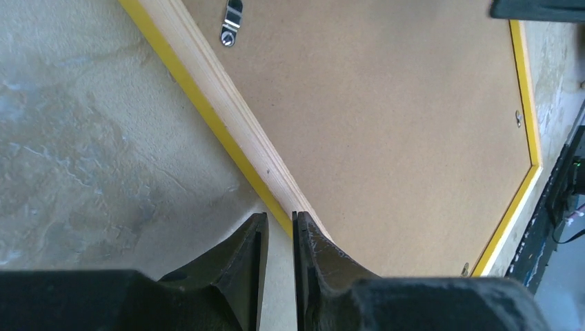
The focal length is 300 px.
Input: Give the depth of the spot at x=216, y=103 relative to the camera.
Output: 0.135 m
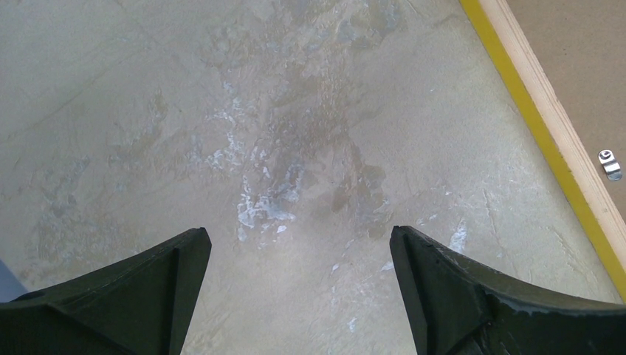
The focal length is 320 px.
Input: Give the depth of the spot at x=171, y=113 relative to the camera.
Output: 0.245 m
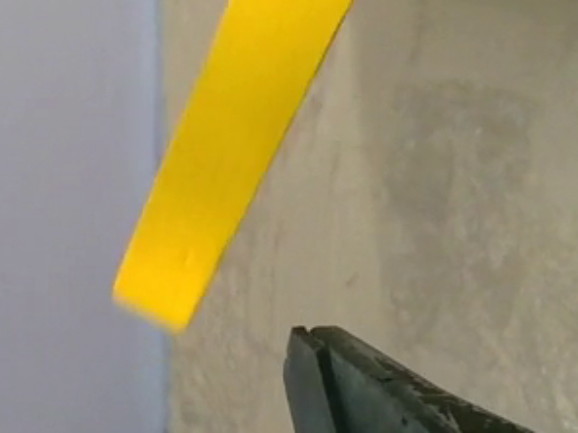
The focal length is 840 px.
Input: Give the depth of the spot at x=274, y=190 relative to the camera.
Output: 0.543 m
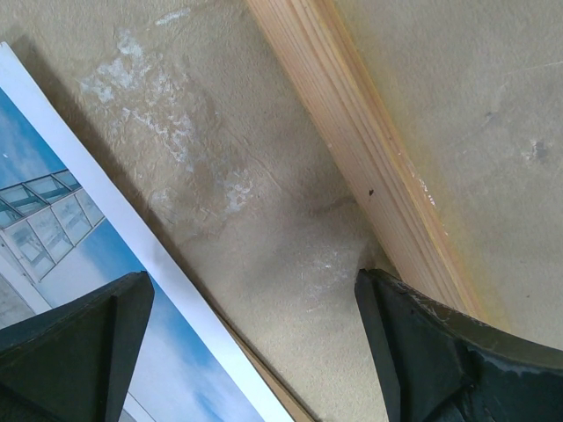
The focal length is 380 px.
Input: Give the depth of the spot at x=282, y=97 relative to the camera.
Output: 0.128 m
